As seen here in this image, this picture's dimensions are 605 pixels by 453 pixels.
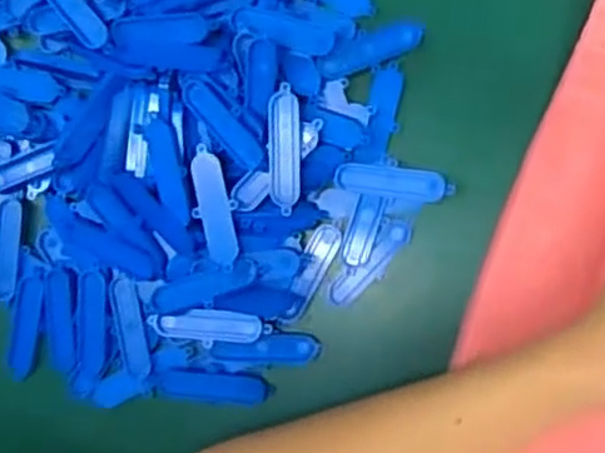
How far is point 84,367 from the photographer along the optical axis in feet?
1.36

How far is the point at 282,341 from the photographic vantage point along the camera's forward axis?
39.8cm

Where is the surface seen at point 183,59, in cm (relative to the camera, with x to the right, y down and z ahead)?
(-5.7, -8.1, 38.9)

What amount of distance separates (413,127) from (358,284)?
82 millimetres

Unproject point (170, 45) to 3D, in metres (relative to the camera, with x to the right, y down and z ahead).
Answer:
(-0.064, -0.088, 0.392)

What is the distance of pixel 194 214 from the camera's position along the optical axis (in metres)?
0.39

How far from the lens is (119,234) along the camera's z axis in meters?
0.41

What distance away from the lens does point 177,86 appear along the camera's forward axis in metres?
0.39

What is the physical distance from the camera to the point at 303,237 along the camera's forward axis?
0.40 meters

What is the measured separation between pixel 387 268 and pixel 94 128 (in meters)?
0.16

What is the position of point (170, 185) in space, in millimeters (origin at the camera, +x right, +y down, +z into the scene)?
(-63, -20, 391)

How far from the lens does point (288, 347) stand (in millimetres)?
399

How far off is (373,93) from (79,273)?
0.568 feet

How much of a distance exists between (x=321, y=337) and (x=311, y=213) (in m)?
0.06

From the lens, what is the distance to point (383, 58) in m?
0.39

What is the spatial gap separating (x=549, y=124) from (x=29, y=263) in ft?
0.89

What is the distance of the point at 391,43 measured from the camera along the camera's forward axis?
394 mm

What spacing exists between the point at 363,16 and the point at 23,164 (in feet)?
0.62
